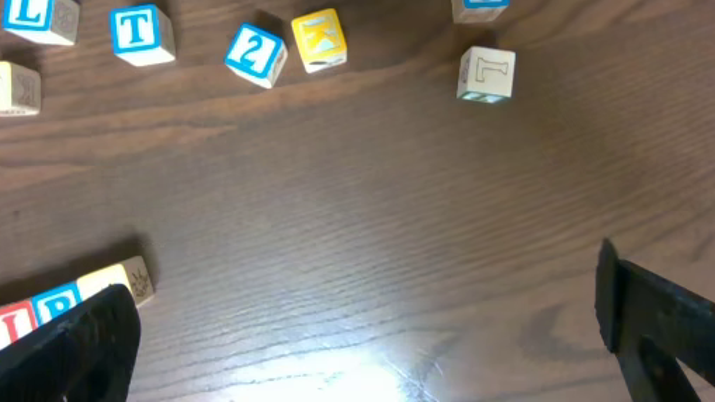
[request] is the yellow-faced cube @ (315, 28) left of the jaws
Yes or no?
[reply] yes
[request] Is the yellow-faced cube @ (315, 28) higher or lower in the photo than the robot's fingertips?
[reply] higher
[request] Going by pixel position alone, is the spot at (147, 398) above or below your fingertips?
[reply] below
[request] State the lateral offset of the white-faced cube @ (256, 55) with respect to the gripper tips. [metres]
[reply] 0.066 metres to the left
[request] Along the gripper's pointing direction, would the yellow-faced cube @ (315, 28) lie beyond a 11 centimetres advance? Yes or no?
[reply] yes
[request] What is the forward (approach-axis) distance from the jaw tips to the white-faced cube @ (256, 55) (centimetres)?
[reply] 22.0 centimetres
